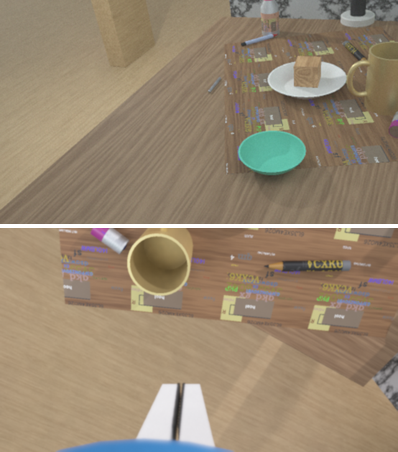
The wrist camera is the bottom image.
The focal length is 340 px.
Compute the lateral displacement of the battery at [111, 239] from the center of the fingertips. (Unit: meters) left by 0.127 m
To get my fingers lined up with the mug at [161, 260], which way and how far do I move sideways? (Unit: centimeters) left by 5.9 cm
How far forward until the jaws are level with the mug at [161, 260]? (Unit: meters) 0.409 m
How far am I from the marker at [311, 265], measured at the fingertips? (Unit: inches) 17.2 in
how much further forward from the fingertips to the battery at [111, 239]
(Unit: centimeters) 38.6 cm
